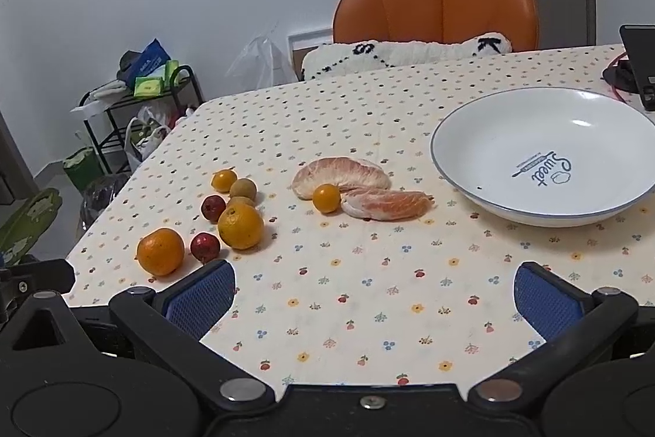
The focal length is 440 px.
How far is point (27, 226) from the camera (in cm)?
185.9
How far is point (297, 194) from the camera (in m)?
0.40
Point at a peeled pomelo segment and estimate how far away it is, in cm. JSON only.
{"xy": [345, 172], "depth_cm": 39.9}
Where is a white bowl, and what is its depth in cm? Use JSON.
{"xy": [543, 156], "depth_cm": 38.0}
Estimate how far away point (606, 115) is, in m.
0.38
